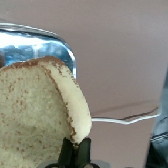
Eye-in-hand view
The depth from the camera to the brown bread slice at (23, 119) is 191 mm.
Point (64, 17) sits 440 mm from the camera.
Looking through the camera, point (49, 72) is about 167 mm away.
